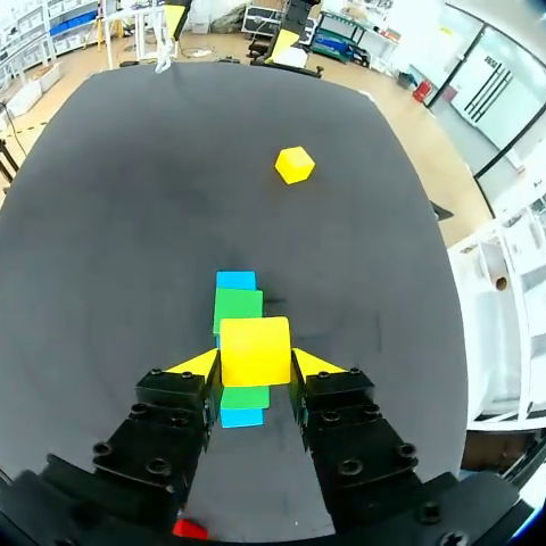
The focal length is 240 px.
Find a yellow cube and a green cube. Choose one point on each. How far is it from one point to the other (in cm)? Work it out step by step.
Yellow cube: at (294, 164), depth ≈ 24.9 cm
Green cube: at (232, 304), depth ≈ 14.9 cm
Offset across the image ≈ 14.6 cm
Depth offset = 24.9 - 14.9 = 10.0 cm
Total distance = √(offset across the image² + depth offset²) = √(14.6² + 10.0²) = 17.7 cm
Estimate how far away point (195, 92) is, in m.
0.314
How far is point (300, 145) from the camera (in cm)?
30.8
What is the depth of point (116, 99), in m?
0.281
